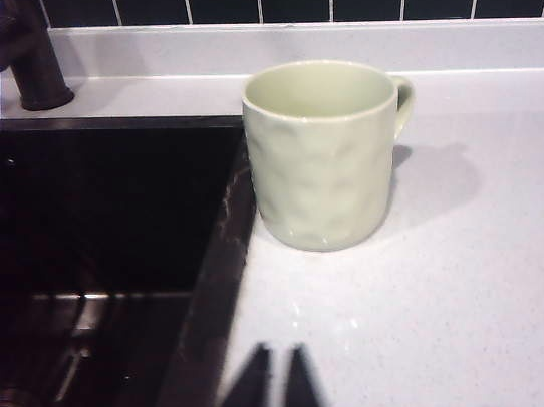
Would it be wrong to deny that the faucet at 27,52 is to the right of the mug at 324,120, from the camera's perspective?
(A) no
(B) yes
(A) no
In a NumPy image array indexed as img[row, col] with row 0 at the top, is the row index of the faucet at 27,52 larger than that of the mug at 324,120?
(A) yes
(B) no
(B) no
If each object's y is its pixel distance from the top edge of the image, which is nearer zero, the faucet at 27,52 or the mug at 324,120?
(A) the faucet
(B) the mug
(A) the faucet
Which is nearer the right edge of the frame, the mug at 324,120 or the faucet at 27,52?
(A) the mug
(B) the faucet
(A) the mug
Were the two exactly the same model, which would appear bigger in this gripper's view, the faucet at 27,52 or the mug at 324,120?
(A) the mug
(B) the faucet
(A) the mug
